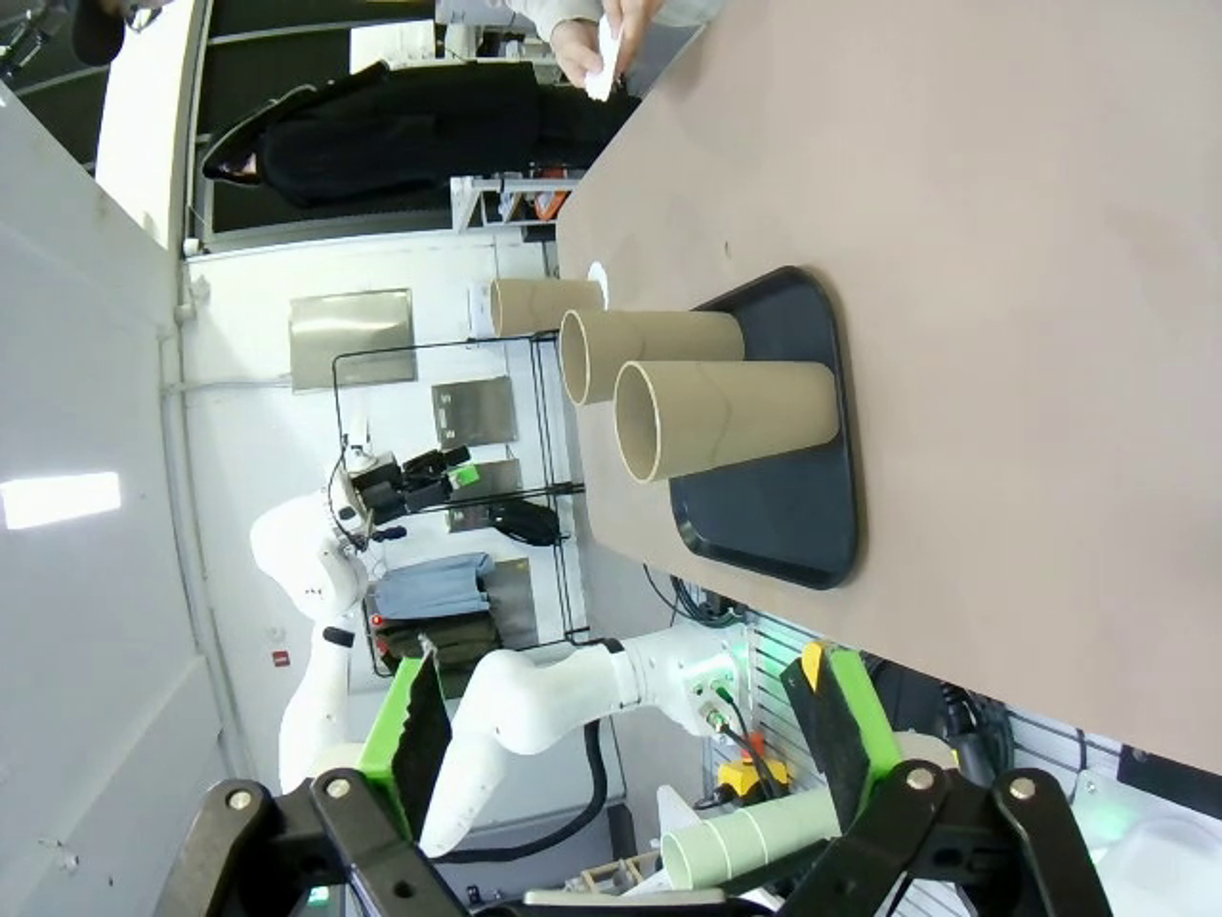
* **farthest of the black tray and the cup at (690,419):** the black tray
* **the cup at (690,419) size along longest axis:** 17 cm
* **the cup at (690,419) width across:** 7 cm
